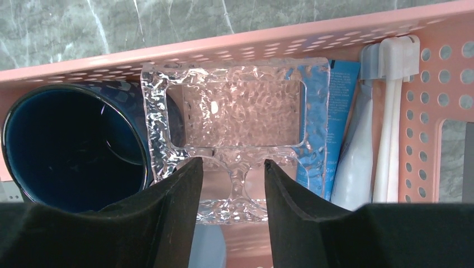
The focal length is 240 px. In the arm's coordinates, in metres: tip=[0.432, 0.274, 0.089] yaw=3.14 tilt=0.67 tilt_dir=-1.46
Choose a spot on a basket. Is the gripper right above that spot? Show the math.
Basket: at (436, 95)
Spot straight below the gripper: (232, 163)
Offset right in the image ≈ 0.133 m
Offset up in the image ≈ 0.040 m
Image right, in the arm's axes = (cos(yaw), sin(yaw)) = (cos(3.14), sin(3.14)) = (-1.000, 0.002)
Image up, in the arm's axes = (-sin(yaw), cos(yaw)) = (-0.002, -1.000)
Move = offset right × image right + offset up × image up = 0.133 × (-1.000, 0.002) + 0.040 × (-0.002, -1.000) = (-0.133, -0.040) m
Goal = tip + move = (0.432, 0.274) + (-0.133, -0.040) = (0.299, 0.234) m
Distance to move = √((-0.133)² + (-0.040)²) = 0.139 m
Lined up (within 0.02 m)? 0.139 ≥ 0.02, so no
